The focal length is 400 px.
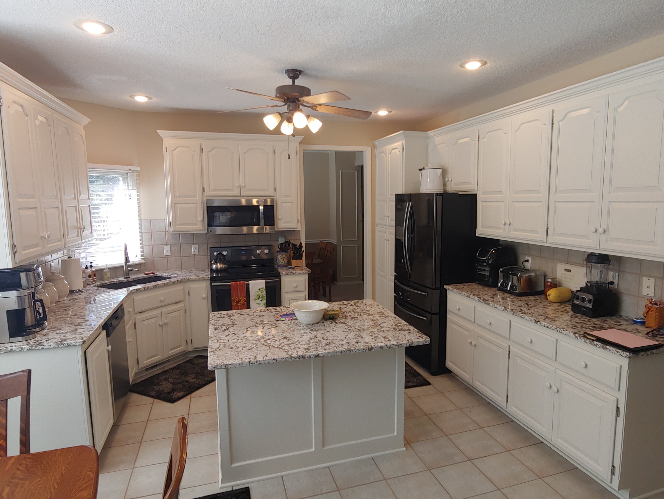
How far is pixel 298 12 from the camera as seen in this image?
202cm

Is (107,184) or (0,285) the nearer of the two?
(0,285)

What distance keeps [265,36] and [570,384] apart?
8.88ft

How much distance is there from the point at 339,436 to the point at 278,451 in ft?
1.25

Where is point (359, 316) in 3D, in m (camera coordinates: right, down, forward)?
(0.19, 0.45, 2.67)

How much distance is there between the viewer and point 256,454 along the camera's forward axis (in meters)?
2.35

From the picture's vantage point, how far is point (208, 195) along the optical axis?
14.1 ft

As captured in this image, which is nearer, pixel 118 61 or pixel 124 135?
pixel 118 61

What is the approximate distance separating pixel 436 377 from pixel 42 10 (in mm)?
3761

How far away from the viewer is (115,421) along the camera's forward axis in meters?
2.93

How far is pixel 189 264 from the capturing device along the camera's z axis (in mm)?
4610

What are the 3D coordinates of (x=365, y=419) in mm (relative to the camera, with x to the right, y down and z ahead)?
(214, 1072, 2501)

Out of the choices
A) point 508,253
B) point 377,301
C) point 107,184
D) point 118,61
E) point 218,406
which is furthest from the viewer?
point 377,301

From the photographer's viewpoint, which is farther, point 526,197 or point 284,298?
point 284,298

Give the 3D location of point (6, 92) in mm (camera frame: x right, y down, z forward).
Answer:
(-1719, -832, 2184)

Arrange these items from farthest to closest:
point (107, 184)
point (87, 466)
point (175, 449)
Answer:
point (107, 184)
point (87, 466)
point (175, 449)

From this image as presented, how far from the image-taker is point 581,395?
2.21 meters

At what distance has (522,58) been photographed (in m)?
2.65

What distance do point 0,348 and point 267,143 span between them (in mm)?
2946

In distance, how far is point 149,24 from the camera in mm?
2193

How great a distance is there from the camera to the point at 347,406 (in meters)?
2.46

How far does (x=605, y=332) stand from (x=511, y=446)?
1010 millimetres

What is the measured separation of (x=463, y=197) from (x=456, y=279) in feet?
2.44
